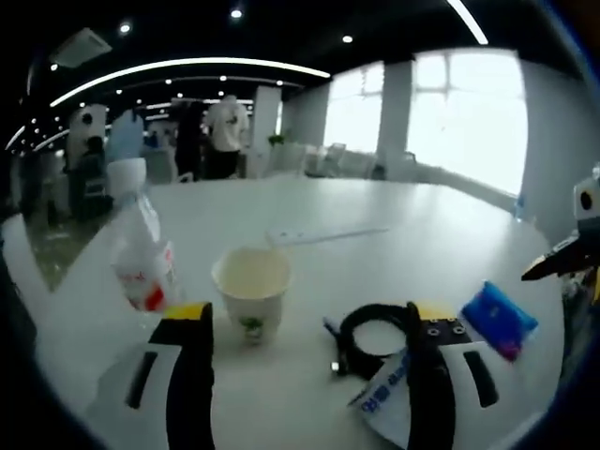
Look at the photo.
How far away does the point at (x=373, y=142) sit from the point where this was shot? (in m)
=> I'd estimate 2.997 metres.
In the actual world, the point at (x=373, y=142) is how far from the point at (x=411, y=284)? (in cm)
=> Straight line: 319.7 centimetres.
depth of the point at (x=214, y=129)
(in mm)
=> Somewhere near 2011 millimetres.
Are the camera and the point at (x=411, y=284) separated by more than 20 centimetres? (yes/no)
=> yes
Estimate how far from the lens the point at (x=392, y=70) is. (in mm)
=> Maybe 2295 millimetres.
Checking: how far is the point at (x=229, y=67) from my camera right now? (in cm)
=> 326.8 centimetres.
